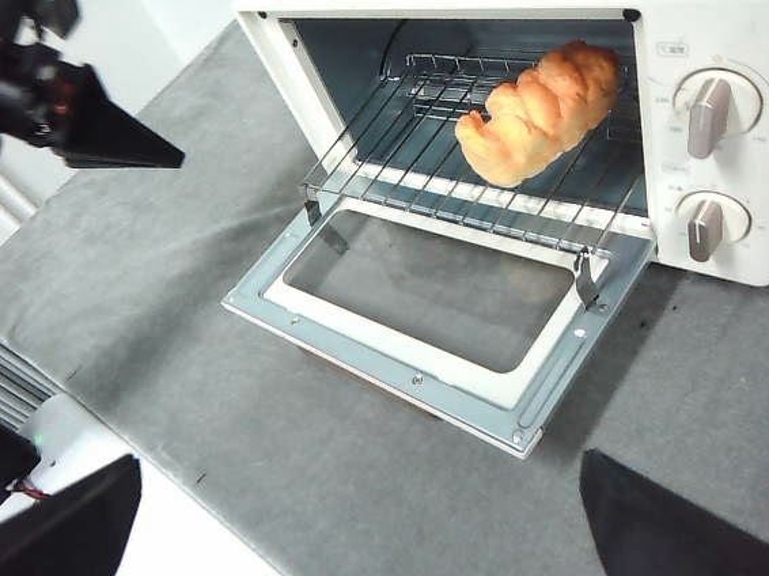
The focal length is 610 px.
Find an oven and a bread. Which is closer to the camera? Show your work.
Oven: at (458, 291), depth ≈ 47.9 cm
Bread: at (542, 114), depth ≈ 37.2 cm
Comparison: 37.2 < 47.9
Closer to the camera: bread
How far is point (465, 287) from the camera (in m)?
0.478
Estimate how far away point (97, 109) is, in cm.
41.1
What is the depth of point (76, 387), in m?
0.592
